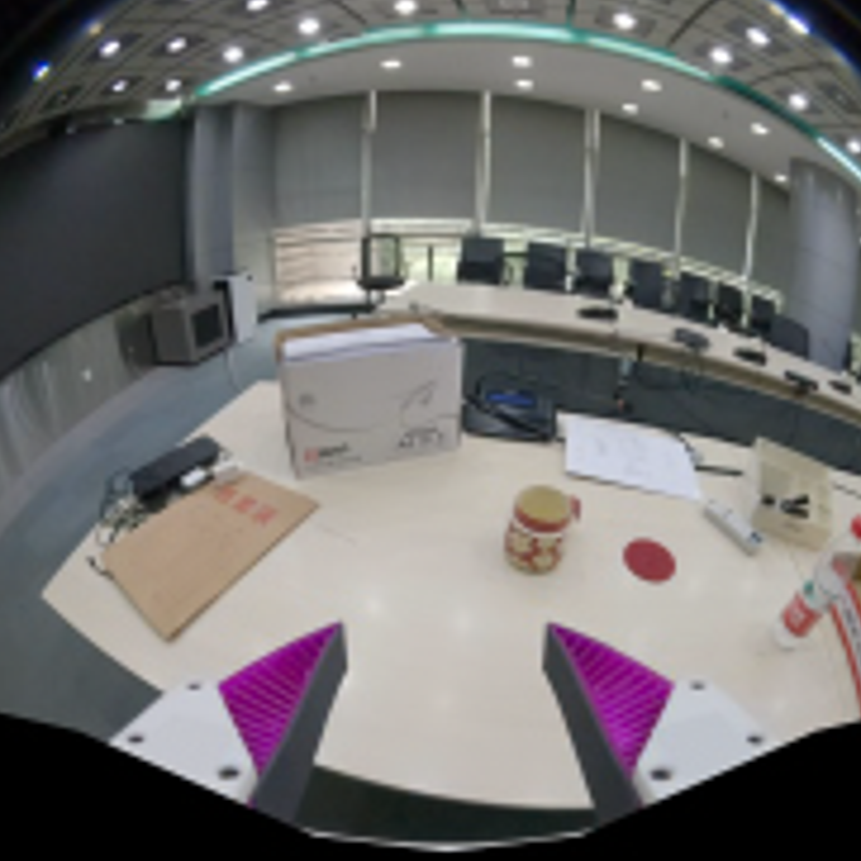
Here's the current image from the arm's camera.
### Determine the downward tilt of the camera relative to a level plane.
29°

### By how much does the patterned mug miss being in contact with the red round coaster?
9.1 centimetres

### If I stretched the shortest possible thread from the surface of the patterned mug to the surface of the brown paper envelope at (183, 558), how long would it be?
30.1 centimetres

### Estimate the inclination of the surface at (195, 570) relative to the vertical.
89°

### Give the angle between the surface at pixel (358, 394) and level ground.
89°

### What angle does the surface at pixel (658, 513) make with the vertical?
90°

